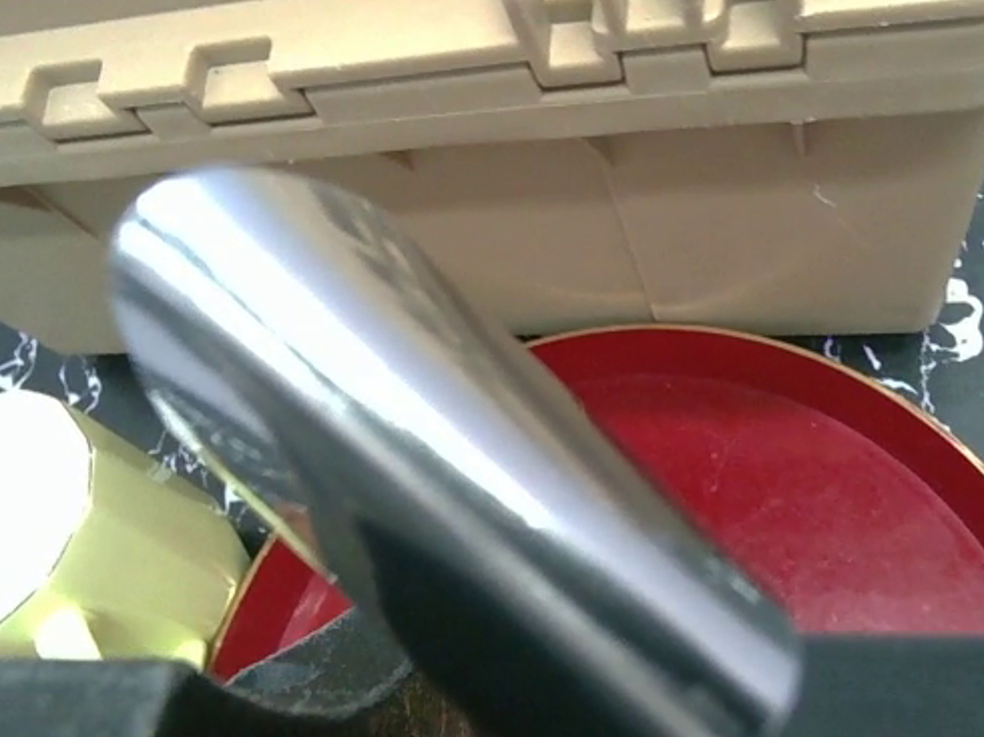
Operator: For the shortest reach from an image edge to the pale-yellow mug, should the arm enter from the left or right edge? Answer in JSON.
Robot: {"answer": "left"}
Operator: Is a left pan the correct fix for the pale-yellow mug being off-centre? Answer in JSON.
Robot: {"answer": "yes"}
